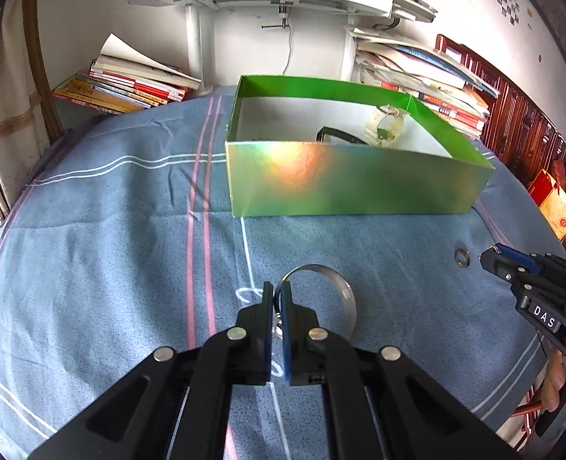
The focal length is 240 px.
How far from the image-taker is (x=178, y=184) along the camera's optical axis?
226mm

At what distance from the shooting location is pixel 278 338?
137 millimetres

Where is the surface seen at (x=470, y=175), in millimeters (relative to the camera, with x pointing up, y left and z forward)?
(54, -190, 177)

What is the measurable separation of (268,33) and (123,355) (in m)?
0.623

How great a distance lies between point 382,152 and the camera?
0.510 feet

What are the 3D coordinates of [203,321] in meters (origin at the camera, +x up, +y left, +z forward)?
(-0.061, 0.052, 0.142)

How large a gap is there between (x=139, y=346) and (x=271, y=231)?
136 mm

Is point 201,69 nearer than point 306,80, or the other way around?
point 306,80

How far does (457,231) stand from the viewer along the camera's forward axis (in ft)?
0.683

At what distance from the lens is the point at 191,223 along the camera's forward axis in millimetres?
193

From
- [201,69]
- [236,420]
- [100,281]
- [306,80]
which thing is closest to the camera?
[236,420]

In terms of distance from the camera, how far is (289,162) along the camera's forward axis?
0.159 metres

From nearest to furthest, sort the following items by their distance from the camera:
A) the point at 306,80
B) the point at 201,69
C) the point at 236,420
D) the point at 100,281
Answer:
1. the point at 236,420
2. the point at 100,281
3. the point at 306,80
4. the point at 201,69

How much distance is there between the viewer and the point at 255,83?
11.02 inches

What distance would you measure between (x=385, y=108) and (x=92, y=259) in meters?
0.378

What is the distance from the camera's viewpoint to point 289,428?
100 millimetres

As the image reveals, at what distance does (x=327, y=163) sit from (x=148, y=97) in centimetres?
39.1

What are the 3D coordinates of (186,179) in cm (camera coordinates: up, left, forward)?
(5.4, 10.2, 23.1)

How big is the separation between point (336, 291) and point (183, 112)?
1.215 ft

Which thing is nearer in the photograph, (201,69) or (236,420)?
(236,420)

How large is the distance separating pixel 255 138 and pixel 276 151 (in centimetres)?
14.7

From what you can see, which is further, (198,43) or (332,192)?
(198,43)

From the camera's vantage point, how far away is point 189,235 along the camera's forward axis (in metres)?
0.185
